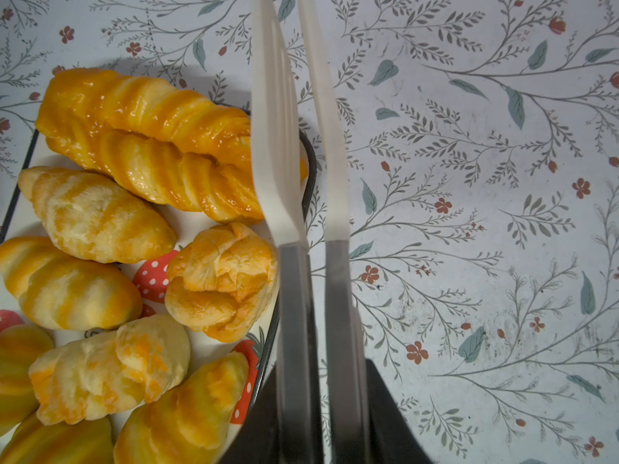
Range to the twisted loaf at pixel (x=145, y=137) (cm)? Around 23.8 cm.
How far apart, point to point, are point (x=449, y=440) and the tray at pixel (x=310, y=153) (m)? Around 0.266 m.
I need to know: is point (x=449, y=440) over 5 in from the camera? Yes.
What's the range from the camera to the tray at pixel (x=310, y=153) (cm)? Around 23.2 cm.
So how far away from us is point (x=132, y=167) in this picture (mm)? Around 225 mm.
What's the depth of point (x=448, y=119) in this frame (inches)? Around 9.5 in.
